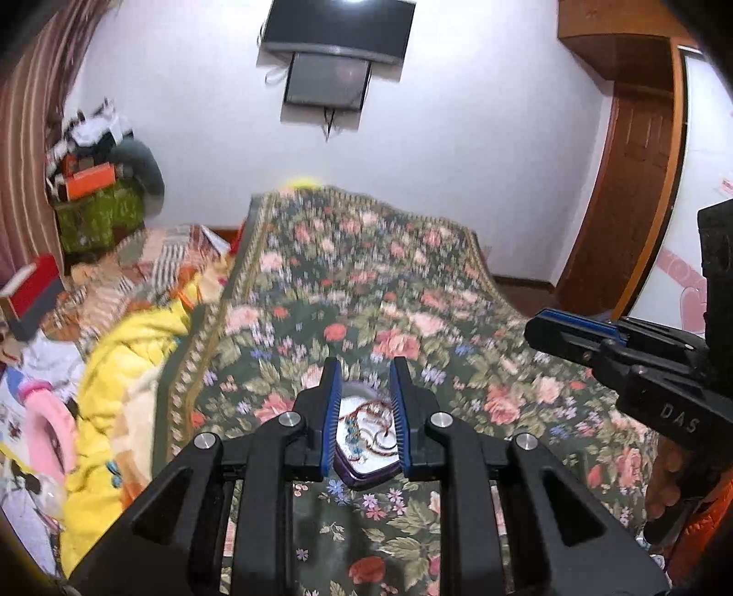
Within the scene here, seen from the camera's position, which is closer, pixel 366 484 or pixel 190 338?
pixel 366 484

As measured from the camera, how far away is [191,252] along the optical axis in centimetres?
84.7

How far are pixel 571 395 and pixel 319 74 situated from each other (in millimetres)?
1538

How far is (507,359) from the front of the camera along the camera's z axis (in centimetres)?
35.9

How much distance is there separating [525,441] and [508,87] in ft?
6.463

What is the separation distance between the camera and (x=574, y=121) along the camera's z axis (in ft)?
4.501

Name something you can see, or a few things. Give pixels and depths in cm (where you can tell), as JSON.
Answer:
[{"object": "floral bedspread", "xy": [366, 275], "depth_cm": 59.8}, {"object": "wall screen", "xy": [334, 50]}, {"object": "wooden door", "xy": [632, 183]}, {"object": "yellow blanket", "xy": [128, 357]}, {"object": "small purple-rimmed tray", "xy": [366, 481], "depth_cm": 19.6}]

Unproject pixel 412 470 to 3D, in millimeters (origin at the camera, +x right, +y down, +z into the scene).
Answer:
(12, 47, 65)

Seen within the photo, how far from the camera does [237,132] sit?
1.205 meters

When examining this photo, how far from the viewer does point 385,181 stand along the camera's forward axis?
4.999ft

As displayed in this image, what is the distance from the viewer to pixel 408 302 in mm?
499

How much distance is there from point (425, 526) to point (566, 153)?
2.335m

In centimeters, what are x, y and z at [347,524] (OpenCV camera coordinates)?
(-1.6, 18.1, 16.9)

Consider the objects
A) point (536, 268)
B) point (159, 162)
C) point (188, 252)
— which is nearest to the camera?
point (188, 252)

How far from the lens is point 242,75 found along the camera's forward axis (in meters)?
1.026

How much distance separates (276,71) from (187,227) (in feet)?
3.101

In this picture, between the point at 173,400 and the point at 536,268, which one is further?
the point at 536,268

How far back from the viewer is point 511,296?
6.433 feet
